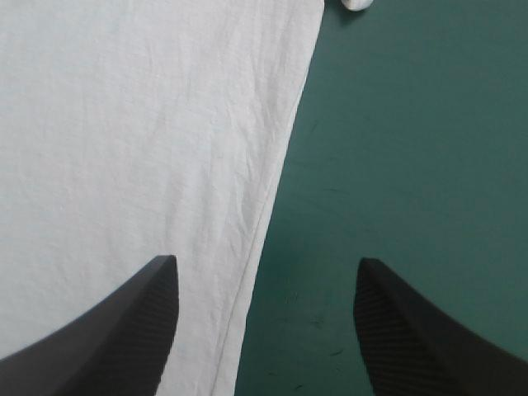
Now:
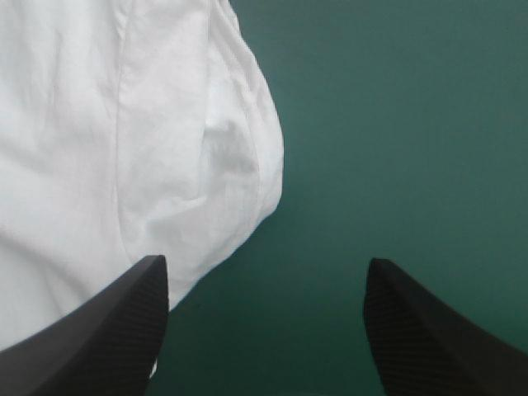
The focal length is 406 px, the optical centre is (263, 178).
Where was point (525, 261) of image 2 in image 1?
out of view
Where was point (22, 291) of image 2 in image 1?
hidden
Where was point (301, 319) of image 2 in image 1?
out of view
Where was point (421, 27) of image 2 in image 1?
out of view
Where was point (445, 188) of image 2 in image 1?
out of view
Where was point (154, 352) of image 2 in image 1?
on the gripper
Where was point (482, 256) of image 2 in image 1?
out of view
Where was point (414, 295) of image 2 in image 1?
on the gripper
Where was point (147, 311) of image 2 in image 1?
on the gripper
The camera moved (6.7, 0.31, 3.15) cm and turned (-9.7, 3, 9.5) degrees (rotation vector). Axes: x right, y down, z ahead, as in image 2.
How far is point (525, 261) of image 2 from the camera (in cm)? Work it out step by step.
Same point in image 1: out of view, so can't triangulate
Estimated depth ≈ 26.1 cm
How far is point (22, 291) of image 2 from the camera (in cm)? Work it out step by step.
Same point in image 1: hidden, so can't triangulate
Estimated depth ≈ 23.6 cm
